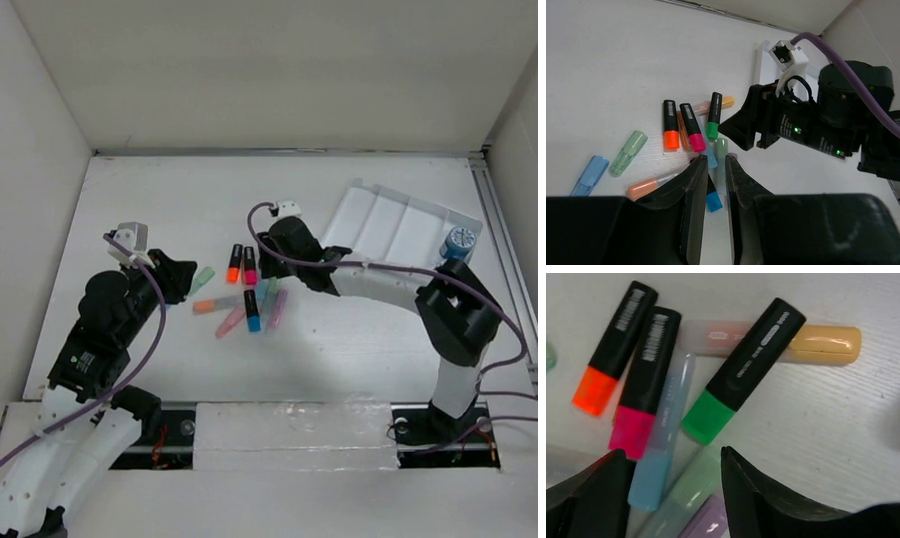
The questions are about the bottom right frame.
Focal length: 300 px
Would the gripper have to move left or right to meet the green-capped highlighter at (742, 371)?
right
Tool tip moves 6 centimetres along its heading. Still short of the pale blue highlighter at (663, 436) afterwards?
no
Along the approach axis only, how far from the fingertips to the green-capped highlighter at (742, 371)? Don't use digits.
six centimetres
